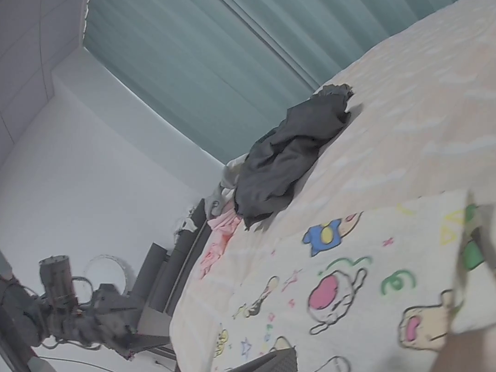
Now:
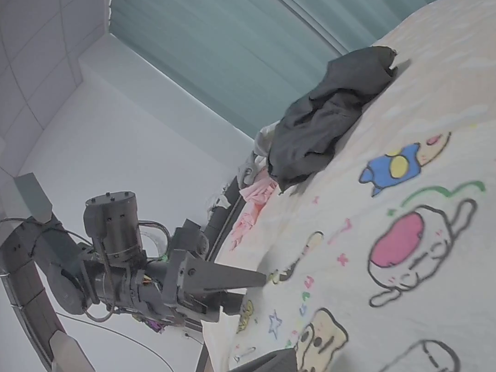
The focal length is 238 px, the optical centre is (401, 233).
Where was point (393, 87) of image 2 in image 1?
[344, 134]
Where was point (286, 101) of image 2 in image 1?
[255, 130]
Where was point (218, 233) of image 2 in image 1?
[183, 259]
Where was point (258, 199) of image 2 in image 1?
[226, 229]
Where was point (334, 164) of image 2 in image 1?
[292, 207]
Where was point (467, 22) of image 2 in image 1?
[412, 71]
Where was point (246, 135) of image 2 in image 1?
[215, 158]
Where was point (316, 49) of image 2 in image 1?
[285, 78]
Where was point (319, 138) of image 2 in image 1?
[279, 182]
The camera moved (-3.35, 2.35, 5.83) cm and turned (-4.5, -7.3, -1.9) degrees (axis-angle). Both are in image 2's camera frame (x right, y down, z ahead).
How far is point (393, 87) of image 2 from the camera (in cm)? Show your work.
Same point in image 1: (344, 134)
Lens distortion: too large to triangulate
Depth ≈ 37.3 cm
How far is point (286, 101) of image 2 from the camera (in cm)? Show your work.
Same point in image 1: (255, 130)
Lens distortion: too large to triangulate
Depth ≈ 179.2 cm
